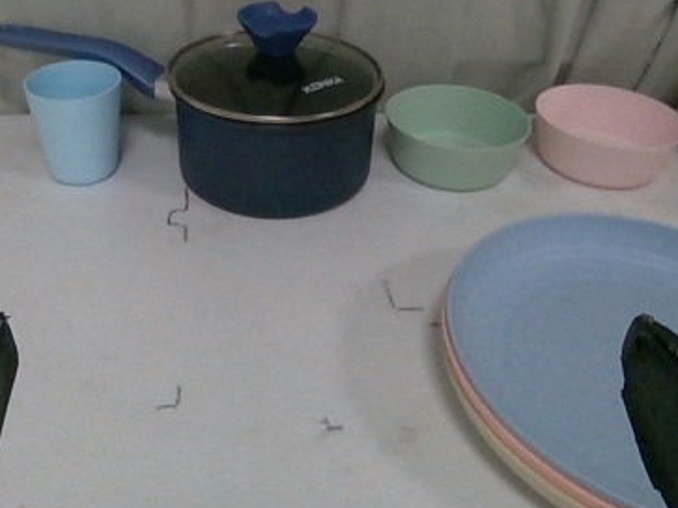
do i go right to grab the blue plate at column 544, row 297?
Yep
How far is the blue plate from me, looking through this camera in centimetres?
47.6 cm
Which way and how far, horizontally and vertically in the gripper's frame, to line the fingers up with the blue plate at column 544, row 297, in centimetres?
Right: 19.0 cm and down: 24.3 cm
